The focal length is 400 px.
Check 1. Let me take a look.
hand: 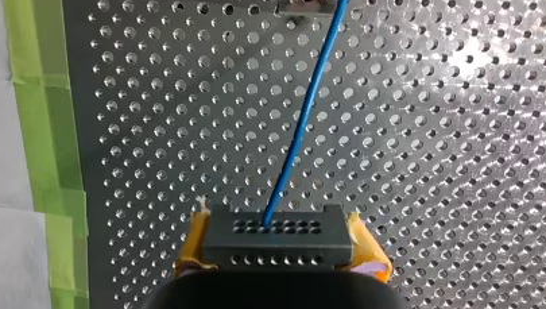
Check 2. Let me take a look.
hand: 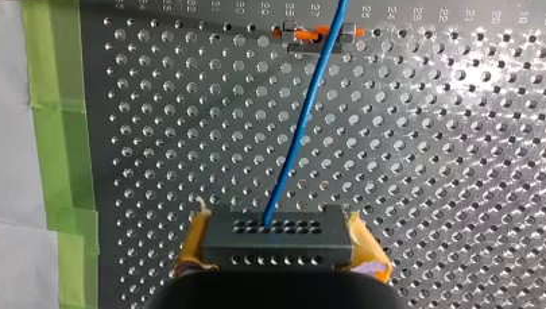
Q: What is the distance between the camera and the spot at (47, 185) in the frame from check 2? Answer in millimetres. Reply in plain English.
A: The camera is 380 mm from the spot at (47, 185) in the frame from check 2.
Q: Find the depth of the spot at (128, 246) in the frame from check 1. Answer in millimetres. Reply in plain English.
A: 385 mm.
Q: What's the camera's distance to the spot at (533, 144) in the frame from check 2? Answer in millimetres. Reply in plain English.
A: Depth: 341 mm.
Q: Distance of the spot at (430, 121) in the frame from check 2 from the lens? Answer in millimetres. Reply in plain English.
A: Estimated at 342 mm.
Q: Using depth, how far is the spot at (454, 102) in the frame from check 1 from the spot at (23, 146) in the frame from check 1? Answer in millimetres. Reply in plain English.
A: ~373 mm
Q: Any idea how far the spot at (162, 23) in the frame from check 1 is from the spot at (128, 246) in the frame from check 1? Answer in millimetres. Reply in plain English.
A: Roughly 206 mm.
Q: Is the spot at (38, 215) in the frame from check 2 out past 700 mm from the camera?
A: no
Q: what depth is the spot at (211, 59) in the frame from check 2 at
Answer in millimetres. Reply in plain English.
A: 342 mm, roughly.
